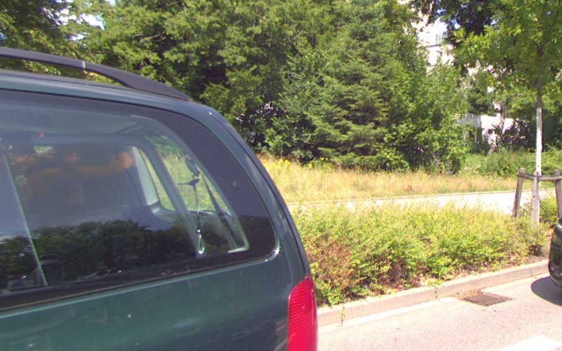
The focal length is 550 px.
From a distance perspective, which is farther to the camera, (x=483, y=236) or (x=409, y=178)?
(x=409, y=178)

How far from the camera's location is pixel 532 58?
29.2 feet

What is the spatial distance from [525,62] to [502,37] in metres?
0.54

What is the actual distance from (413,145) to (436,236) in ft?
44.0

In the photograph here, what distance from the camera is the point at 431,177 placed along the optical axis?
17.1 meters

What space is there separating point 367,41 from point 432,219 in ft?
47.3

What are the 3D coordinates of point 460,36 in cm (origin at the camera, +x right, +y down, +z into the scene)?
(282, -209, 824)

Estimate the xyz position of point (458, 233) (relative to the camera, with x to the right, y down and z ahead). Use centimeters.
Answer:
(216, 68, 643)

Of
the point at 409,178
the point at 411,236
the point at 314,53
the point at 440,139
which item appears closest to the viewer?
the point at 411,236

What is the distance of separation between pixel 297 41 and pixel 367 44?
562 cm

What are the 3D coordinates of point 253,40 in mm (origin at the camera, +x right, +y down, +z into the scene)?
(-1041, -5549, 23496)

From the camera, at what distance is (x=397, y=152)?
19.2 metres

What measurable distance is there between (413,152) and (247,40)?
28.6ft

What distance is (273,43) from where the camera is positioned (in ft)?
80.7

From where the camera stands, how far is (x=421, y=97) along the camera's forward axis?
18116 millimetres

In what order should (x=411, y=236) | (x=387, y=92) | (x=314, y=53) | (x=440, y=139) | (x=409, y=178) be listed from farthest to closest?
(x=314, y=53), (x=387, y=92), (x=440, y=139), (x=409, y=178), (x=411, y=236)

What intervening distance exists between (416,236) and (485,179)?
1236 cm

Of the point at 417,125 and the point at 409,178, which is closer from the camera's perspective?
the point at 409,178

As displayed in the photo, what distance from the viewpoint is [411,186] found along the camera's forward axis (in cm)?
1533

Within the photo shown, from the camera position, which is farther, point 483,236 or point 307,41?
point 307,41

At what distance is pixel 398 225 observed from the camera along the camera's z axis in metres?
5.72

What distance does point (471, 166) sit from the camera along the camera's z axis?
21.5 m

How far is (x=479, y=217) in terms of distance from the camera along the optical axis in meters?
7.48
